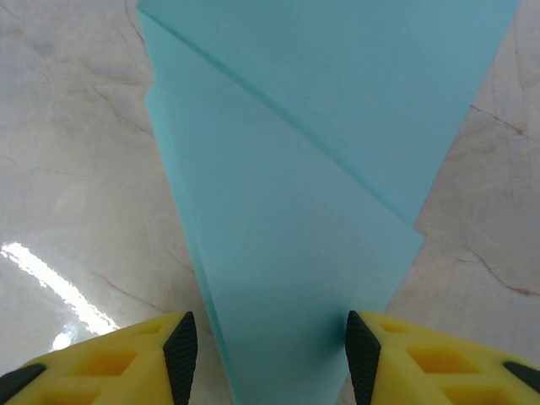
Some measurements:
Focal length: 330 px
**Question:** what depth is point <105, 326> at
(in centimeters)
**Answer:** 10.1 cm or so.

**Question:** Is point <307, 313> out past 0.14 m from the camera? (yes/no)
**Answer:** No

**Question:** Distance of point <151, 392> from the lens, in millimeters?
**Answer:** Roughly 62 mm from the viewpoint.

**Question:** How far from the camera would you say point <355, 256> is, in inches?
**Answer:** 4.1 in from the camera.

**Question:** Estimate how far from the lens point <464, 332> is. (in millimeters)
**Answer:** About 107 mm from the camera.

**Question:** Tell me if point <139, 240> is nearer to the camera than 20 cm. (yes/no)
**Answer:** Yes

